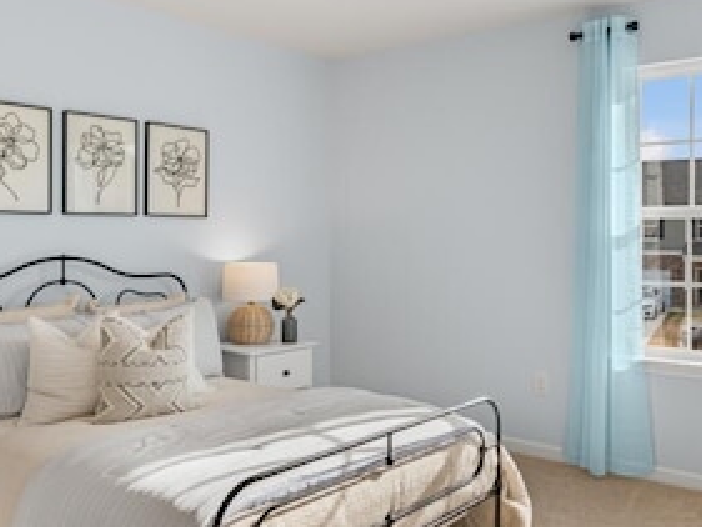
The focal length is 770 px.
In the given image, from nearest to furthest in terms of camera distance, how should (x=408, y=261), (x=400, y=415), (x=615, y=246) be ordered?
(x=400, y=415) < (x=615, y=246) < (x=408, y=261)

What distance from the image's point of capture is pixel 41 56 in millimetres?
3922

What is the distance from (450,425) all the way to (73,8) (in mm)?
2876

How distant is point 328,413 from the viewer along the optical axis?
10.2 feet

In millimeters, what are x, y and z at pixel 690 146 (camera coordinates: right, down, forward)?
(1863, -644, 4097)

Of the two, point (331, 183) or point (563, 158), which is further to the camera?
point (331, 183)

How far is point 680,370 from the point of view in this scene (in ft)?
13.2

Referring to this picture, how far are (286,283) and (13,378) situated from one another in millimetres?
2260

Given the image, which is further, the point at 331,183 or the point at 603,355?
the point at 331,183

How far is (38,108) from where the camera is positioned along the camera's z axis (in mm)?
3905

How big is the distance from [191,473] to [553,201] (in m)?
2.87

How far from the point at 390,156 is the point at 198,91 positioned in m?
1.36

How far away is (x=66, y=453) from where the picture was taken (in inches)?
104

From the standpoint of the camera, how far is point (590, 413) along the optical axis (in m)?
4.24

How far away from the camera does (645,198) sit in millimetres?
4255

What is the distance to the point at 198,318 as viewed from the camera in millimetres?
4102

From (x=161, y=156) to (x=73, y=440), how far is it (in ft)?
6.78

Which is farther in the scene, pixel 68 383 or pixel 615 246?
pixel 615 246

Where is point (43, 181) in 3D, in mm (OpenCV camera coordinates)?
(-1549, -422, 3949)

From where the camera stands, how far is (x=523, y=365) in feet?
15.3

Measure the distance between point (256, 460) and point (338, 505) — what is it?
308 mm

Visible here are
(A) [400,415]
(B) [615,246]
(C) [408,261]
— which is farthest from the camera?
(C) [408,261]

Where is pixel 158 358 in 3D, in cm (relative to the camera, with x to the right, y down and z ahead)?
(-80, 39, 325)
